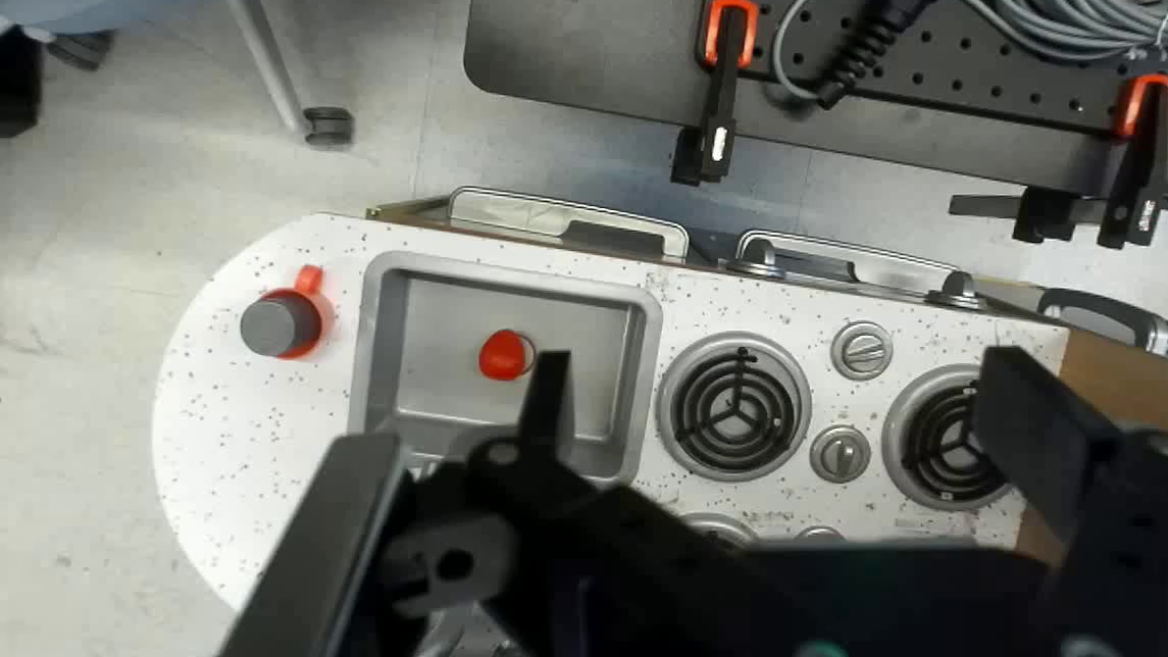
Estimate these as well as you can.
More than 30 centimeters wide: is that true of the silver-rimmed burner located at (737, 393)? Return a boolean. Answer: False
